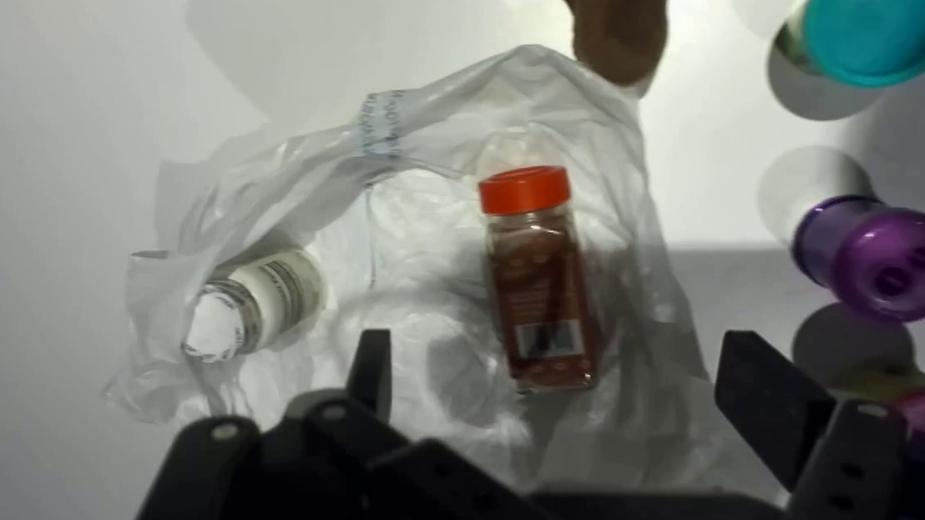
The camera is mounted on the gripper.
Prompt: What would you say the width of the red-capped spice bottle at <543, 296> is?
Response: 4.5cm

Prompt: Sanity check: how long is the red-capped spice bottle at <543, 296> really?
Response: 10.8cm

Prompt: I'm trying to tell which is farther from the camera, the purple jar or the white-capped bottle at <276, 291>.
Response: the white-capped bottle

